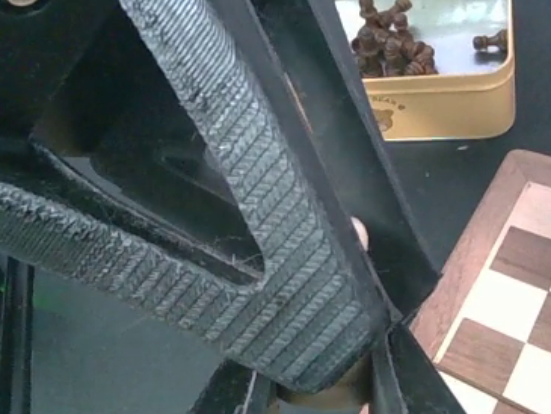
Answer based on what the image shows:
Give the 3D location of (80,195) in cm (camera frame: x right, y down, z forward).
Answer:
(-2.7, -0.2, 8.4)

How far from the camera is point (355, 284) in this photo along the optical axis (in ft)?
0.236

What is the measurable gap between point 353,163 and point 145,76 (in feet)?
0.151

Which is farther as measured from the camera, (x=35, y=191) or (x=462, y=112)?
(x=462, y=112)

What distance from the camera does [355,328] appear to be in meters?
0.073

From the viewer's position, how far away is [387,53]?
1.418ft

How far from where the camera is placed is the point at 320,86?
0.104 metres

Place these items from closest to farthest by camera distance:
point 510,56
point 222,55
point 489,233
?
point 222,55
point 489,233
point 510,56

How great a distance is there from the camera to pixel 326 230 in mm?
71

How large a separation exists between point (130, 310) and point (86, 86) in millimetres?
295

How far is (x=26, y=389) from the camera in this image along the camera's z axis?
1.227 feet

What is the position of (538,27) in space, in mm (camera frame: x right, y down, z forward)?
(205, -139, 440)

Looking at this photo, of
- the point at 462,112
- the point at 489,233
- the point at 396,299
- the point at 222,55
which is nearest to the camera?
the point at 222,55

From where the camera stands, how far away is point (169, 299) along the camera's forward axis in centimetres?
7.9

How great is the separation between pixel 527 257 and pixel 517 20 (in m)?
0.242

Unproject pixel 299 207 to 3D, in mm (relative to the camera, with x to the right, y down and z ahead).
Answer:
(3, 0, 71)

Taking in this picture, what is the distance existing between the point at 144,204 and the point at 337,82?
1.84 inches

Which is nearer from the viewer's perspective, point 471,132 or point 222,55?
point 222,55

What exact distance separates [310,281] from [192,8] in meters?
0.035

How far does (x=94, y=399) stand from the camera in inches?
13.97

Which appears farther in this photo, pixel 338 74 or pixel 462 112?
pixel 462 112

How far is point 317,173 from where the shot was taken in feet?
0.240

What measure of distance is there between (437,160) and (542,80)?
0.335 feet
